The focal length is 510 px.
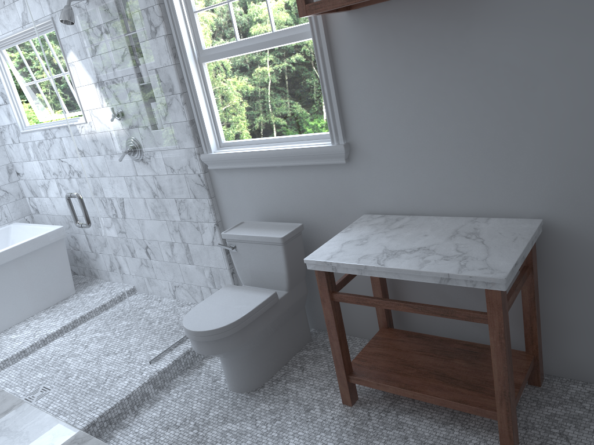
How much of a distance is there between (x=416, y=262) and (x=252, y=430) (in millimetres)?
1135

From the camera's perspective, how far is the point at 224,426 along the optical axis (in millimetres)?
2443

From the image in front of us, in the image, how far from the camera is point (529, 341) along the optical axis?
2.21 metres

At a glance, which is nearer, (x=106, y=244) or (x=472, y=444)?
(x=472, y=444)

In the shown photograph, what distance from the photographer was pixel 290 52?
14.2 m

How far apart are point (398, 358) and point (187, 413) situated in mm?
1094

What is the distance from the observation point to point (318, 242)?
9.32ft

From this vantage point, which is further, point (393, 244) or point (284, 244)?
point (284, 244)

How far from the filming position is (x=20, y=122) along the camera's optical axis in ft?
19.5

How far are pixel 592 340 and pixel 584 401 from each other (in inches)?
9.9

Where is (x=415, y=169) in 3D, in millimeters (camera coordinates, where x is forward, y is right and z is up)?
(2335, 536, 241)

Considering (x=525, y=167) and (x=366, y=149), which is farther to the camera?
(x=366, y=149)

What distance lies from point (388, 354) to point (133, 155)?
4.05 meters

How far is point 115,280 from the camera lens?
5.62m

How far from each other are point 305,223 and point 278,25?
1259cm

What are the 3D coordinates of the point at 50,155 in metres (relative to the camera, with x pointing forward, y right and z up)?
(5.76, -2.76, 0.75)

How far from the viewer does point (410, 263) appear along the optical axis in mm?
1928

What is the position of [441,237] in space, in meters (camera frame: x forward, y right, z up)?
(2.10, 0.59, -0.06)

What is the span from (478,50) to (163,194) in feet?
13.7

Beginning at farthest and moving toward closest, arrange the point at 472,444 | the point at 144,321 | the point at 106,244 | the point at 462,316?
1. the point at 106,244
2. the point at 144,321
3. the point at 472,444
4. the point at 462,316

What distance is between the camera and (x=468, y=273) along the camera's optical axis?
69.4 inches

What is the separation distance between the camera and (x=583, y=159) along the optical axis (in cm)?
192

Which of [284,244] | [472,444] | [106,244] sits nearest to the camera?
[472,444]
